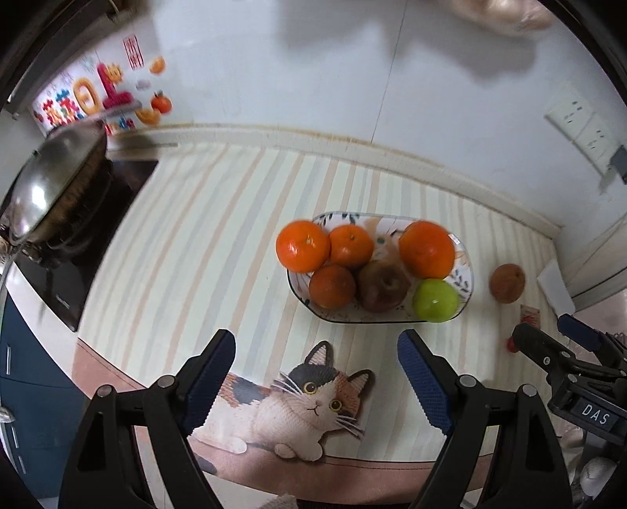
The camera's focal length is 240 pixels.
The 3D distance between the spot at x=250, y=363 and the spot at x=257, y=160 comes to 13.9 in.
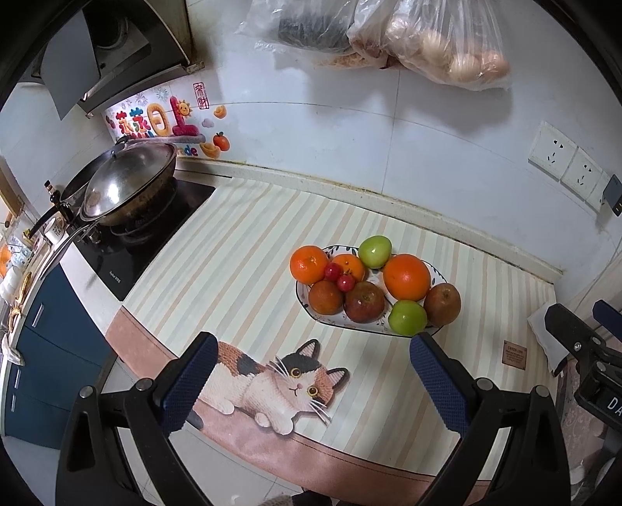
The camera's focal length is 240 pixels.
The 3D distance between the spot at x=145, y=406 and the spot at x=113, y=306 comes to 21.7 in.
